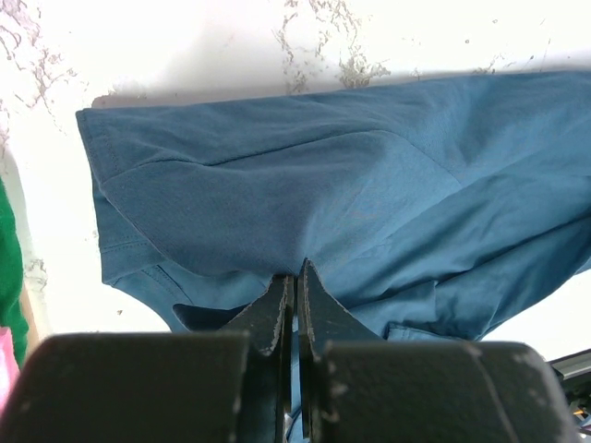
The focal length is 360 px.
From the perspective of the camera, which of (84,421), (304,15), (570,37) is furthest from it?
(570,37)

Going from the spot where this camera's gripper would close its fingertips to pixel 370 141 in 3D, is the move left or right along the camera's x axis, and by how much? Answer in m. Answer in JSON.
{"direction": "right", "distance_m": 0.040}

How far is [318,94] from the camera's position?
8.29 inches

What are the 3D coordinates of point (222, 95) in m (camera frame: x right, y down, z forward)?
(-0.044, -0.071, 0.201)

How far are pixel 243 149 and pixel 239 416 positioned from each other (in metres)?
0.17

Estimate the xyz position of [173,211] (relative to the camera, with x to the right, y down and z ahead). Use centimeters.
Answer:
(-5.9, -0.5, 16.8)

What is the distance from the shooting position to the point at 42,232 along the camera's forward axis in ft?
0.66

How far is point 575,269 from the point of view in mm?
322

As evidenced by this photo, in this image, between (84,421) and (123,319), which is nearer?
(84,421)

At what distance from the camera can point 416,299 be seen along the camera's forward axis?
297 mm

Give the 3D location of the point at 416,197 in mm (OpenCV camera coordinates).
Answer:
(72, -16, 226)

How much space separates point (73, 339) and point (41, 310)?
0.23m

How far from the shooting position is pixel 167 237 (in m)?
0.17

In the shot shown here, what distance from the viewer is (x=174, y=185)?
17.1 centimetres

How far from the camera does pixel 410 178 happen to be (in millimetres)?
216

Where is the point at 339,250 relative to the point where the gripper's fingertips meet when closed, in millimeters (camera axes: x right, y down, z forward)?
(24, -2, 64)

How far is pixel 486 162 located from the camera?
0.787ft

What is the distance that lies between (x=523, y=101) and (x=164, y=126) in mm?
232

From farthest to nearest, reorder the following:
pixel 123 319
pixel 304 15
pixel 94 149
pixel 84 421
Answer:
pixel 123 319
pixel 304 15
pixel 94 149
pixel 84 421

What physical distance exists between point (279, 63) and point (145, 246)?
128 millimetres

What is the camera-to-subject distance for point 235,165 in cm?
18.7

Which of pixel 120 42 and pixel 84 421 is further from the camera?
pixel 120 42

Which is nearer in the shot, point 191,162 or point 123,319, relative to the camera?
point 191,162

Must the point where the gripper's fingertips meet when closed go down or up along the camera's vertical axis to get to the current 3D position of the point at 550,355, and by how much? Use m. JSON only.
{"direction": "down", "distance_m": 0.151}

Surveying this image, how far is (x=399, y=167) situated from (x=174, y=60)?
0.442 feet

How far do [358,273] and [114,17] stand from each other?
8.66 inches

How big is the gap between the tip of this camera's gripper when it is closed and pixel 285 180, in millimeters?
51
